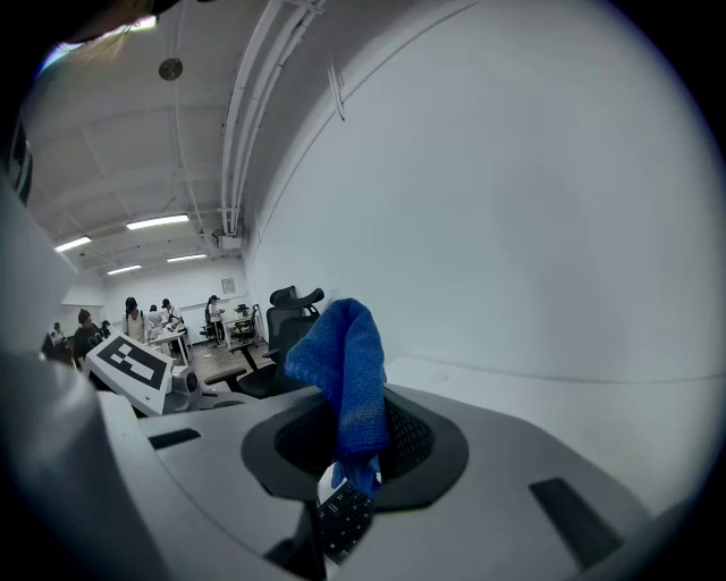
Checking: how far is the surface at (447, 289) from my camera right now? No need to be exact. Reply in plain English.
Depth: 50 cm.
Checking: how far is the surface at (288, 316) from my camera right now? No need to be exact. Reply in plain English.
Depth: 130 cm.
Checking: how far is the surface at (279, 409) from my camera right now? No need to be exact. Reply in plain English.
Depth: 6 cm.
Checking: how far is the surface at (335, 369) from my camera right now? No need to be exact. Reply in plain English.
Depth: 9 cm.
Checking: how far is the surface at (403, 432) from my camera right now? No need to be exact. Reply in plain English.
Depth: 7 cm.
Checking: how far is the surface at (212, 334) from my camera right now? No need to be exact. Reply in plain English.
Depth: 417 cm.
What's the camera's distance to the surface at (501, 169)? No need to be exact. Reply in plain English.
31 cm from the camera.
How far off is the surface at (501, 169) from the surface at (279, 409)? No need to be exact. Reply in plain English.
approx 60 cm
